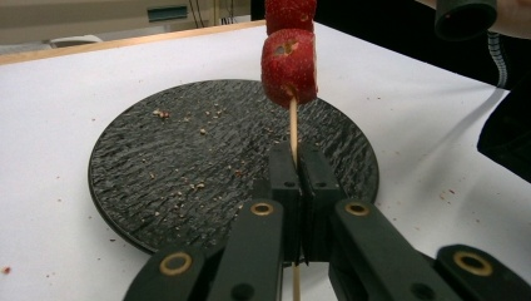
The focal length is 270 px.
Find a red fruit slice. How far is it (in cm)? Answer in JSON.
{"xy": [289, 14], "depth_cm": 10.6}
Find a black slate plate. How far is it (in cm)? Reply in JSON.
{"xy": [175, 166], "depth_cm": 20.0}
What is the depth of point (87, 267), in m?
0.149
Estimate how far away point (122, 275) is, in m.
0.147
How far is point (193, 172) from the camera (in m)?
0.198
